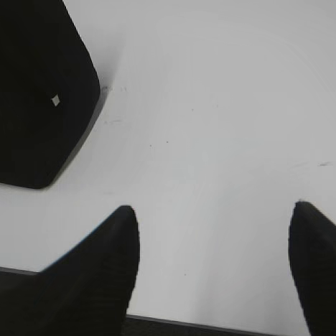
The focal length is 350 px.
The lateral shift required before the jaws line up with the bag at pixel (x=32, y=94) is 17.5 cm to the left.
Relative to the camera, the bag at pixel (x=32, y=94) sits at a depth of 34.5 cm.
